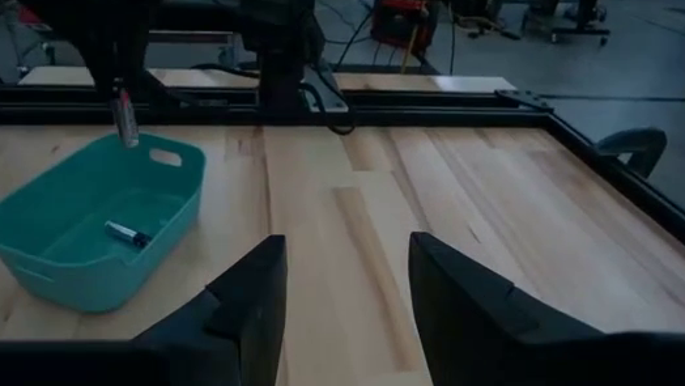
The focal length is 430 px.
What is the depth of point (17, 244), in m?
0.298
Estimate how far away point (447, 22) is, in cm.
410.2
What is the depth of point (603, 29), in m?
4.313
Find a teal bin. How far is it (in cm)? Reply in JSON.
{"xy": [79, 267], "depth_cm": 25.2}
